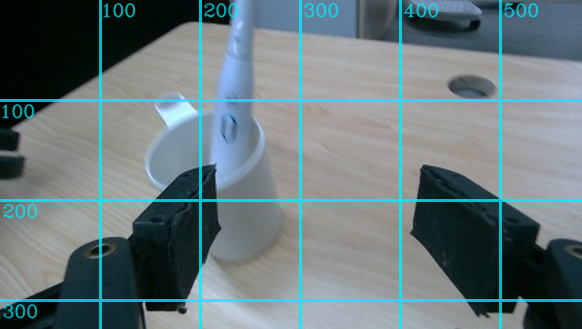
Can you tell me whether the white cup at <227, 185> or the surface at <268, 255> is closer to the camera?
white cup at <227, 185>
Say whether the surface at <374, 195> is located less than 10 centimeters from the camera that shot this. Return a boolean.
False
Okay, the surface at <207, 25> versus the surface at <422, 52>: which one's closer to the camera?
surface at <422, 52>
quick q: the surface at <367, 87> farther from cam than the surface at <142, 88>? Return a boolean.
False
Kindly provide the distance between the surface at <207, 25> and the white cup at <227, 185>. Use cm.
52.9
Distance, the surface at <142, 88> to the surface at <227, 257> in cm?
34.1
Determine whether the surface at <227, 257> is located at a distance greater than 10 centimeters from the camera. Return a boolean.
True
